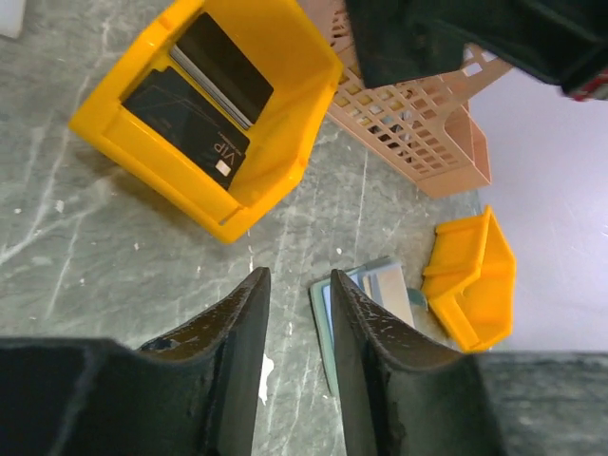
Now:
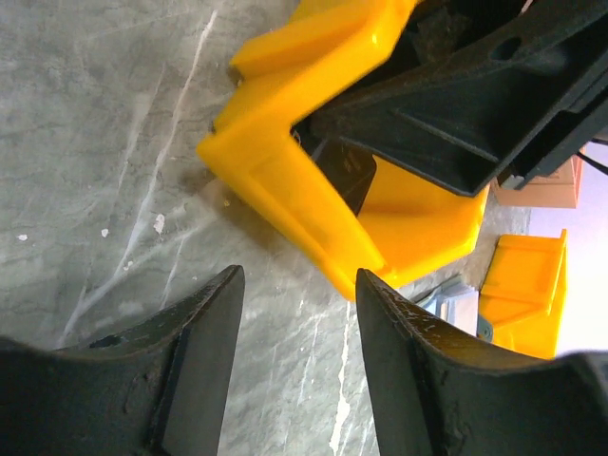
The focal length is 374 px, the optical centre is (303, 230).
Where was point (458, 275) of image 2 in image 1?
[387, 257]
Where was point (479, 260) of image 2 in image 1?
[414, 246]
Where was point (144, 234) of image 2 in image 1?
[48, 212]
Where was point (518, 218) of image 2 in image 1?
[462, 211]
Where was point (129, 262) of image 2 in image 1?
[38, 230]
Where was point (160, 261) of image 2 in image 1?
[62, 231]
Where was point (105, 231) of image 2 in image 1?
[18, 209]
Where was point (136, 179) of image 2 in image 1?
[38, 178]
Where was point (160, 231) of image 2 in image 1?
[60, 211]
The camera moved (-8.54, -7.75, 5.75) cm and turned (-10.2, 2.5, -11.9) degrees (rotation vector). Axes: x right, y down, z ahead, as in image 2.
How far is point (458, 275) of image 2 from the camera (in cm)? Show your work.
In image 1: (387, 257)
Lens distortion: small
Corrected for the turn = (387, 257) rotated by (10.2, -2.5, 11.9) degrees = (370, 206)
Disparity in x = 370 - 458 = -88 px
Pixels from centre = 370 - 303 = 67 px
Depth = (focal length * move right - pixels from centre * move ahead) / disparity = (374 * (-8.54) - 67 * 5.75) / (-88) = (-3193.96 - 385.25) / (-88) = -3579.21 / (-88) = 40.7 cm
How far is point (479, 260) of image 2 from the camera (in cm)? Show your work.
In image 1: (414, 246)
Lens distortion: small
Corrected for the turn = (414, 246) rotated by (10.2, -2.5, 11.9) degrees = (398, 201)
Disparity in x = 398 - 479 = -81 px
Pixels from centre = 398 - 303 = 95 px
Depth = (focal length * move right - pixels from centre * move ahead) / disparity = (374 * (-8.54) - 95 * 5.75) / (-81) = (-3193.96 - 546.25) / (-81) = -3740.21 / (-81) = 46.2 cm
